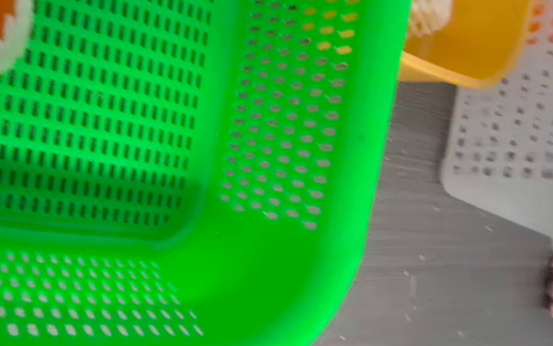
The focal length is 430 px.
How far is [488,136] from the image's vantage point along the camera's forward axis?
15.12 inches

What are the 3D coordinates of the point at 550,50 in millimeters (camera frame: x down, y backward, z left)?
(-70, -348, -165)

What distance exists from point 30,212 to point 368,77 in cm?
17.4

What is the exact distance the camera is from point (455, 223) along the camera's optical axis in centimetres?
44.7

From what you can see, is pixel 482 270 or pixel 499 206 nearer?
pixel 499 206

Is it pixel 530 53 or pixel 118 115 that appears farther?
pixel 530 53

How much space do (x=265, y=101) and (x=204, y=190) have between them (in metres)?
0.06

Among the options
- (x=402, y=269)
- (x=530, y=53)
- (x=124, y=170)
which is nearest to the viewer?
(x=124, y=170)

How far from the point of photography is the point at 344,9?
0.750 feet

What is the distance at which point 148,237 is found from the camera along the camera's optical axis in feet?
0.81

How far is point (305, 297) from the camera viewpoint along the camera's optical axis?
0.21 meters

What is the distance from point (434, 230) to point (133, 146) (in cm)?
29.1

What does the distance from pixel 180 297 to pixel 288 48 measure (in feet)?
0.44

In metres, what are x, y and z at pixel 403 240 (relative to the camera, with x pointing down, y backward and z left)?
(0.055, -0.404, -0.098)

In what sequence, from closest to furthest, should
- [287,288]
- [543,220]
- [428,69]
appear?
[287,288] < [428,69] < [543,220]

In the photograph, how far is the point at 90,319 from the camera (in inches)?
6.23

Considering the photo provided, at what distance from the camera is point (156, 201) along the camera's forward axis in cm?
25.0

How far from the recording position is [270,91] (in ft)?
0.82

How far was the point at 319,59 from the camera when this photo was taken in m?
0.23

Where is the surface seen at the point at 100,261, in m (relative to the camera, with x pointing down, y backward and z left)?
(0.042, -0.205, 0.089)

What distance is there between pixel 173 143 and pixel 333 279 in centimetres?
11.4

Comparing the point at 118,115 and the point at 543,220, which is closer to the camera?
the point at 118,115

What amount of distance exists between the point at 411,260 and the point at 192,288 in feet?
0.81
